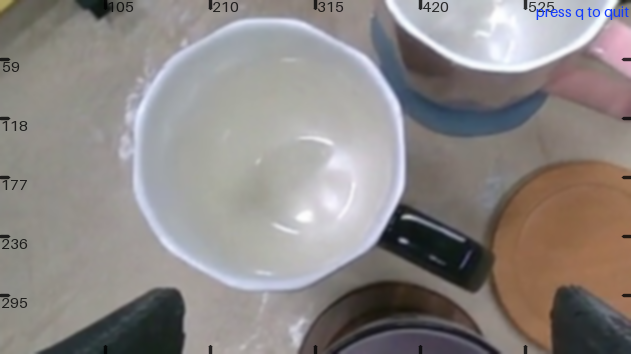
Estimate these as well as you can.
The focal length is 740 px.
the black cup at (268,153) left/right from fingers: Left: 0.05 m.
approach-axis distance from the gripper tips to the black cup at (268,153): 0.15 m.
